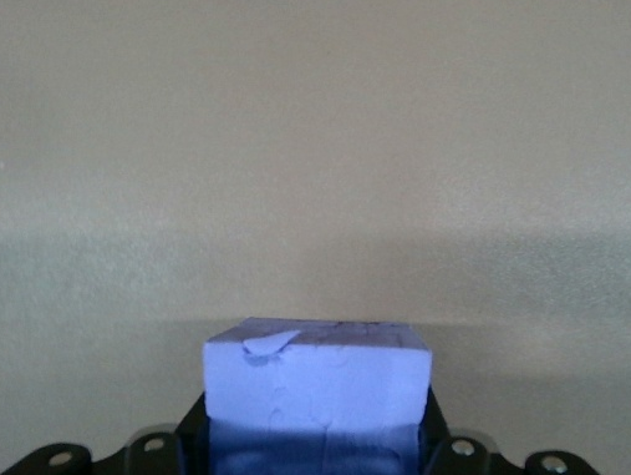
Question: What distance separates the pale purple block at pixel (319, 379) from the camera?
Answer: 5in

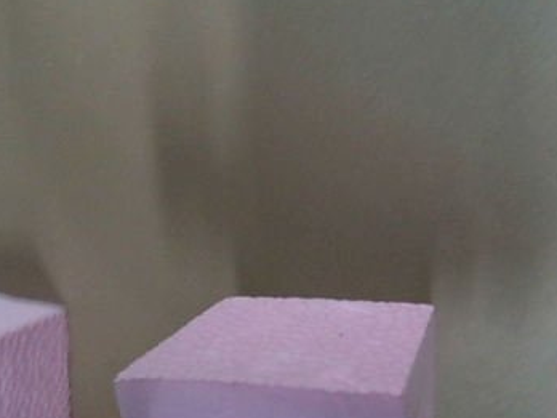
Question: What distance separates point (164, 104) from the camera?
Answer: 9in

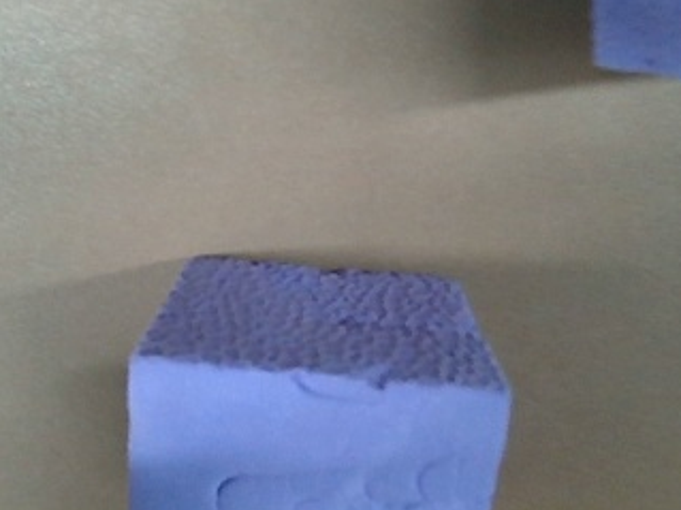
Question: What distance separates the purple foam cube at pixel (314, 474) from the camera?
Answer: 5in

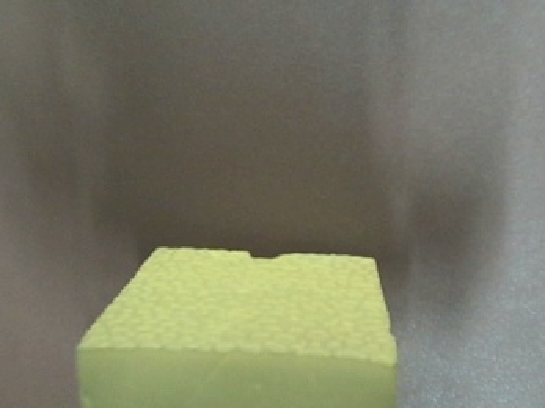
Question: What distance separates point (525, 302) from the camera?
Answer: 6in

